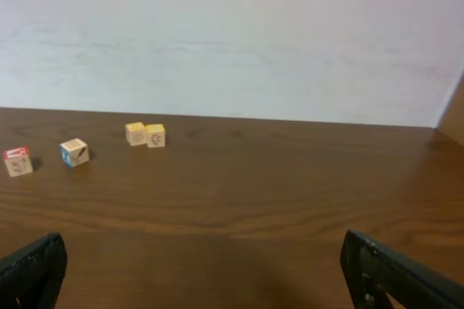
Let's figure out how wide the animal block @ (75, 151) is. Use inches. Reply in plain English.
The width of the animal block @ (75, 151) is 1.6 inches.
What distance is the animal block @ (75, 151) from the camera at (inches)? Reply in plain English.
Looking through the camera, the animal block @ (75, 151) is about 16.2 inches away.
